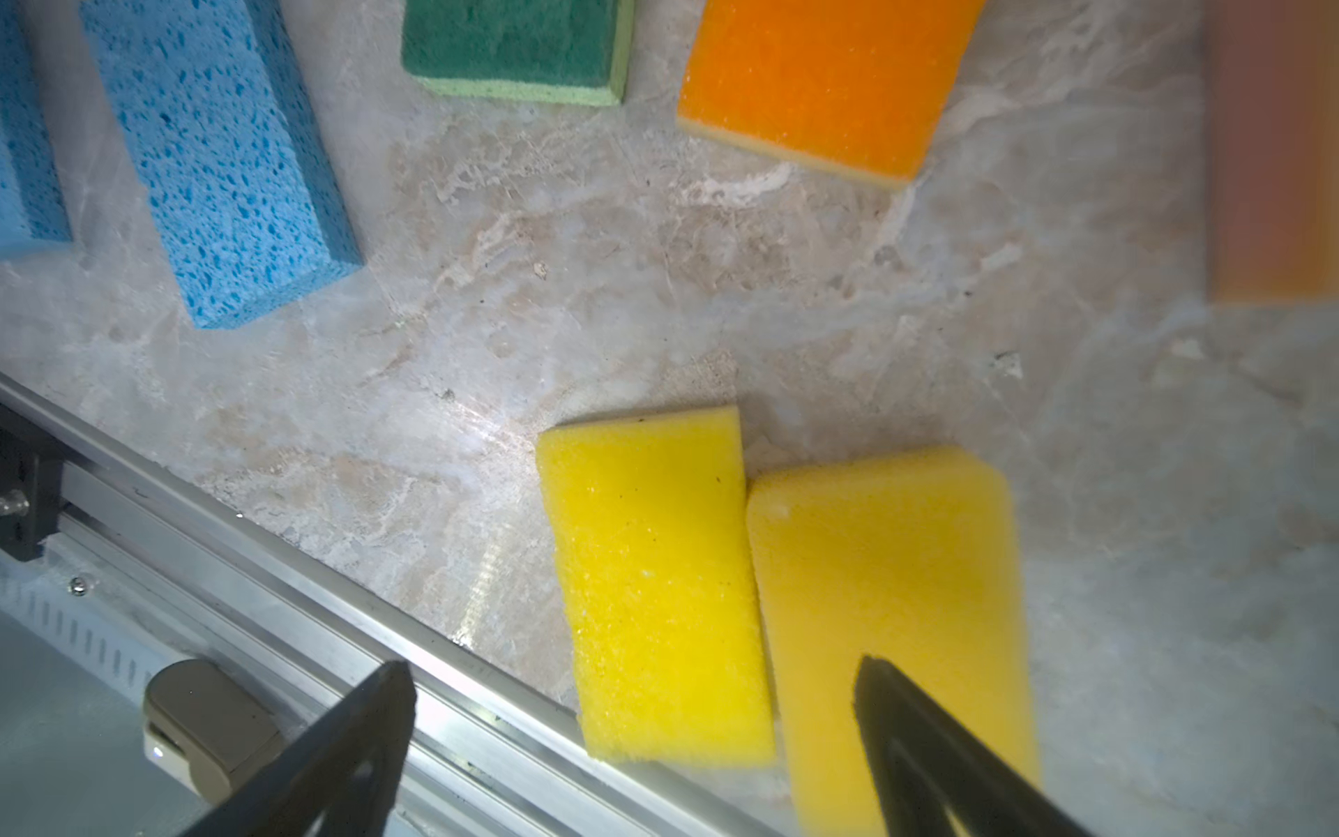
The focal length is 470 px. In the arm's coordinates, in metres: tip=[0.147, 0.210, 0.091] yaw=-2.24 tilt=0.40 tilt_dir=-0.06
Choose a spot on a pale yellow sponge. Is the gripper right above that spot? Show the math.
Pale yellow sponge: pixel (644, 480)
Going straight down, the gripper lands at: (675, 549)
Error right in the picture ≈ -0.010 m
Error up in the picture ≈ 0.023 m
Picture right, in the arm's axes = (cos(yaw), sin(yaw)) = (cos(-2.24), sin(-2.24)) = (-0.620, -0.784)
Picture up, in the arm's axes = (-sin(yaw), cos(yaw)) = (0.784, -0.620)
Move = error right × picture right + error up × picture up = -0.010 × (-0.620, -0.784) + 0.023 × (0.784, -0.620) = (0.024, -0.006) m
Target = tip + move = (0.147, 0.210) + (0.024, -0.006) = (0.171, 0.204) m
Length of the move = √(0.024² + (-0.006)²) = 0.025 m
Lined up (within 0.02 m)? 0.025 ≥ 0.02, so no
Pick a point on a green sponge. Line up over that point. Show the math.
Green sponge: pixel (537, 50)
Going straight down, the gripper lands at: (675, 549)
Error right in the picture ≈ -0.041 m
Error up in the picture ≈ 0.146 m
Picture right, in the arm's axes = (cos(yaw), sin(yaw)) = (cos(-2.24), sin(-2.24)) = (-0.620, -0.784)
Picture up, in the arm's axes = (-sin(yaw), cos(yaw)) = (0.784, -0.620)
Move = error right × picture right + error up × picture up = -0.041 × (-0.620, -0.784) + 0.146 × (0.784, -0.620) = (0.140, -0.058) m
Target = tip + move = (0.147, 0.210) + (0.140, -0.058) = (0.287, 0.152) m
Length of the move = √(0.140² + (-0.058)²) = 0.152 m
Already lined up (within 0.02 m)? 0.152 ≥ 0.02, so no
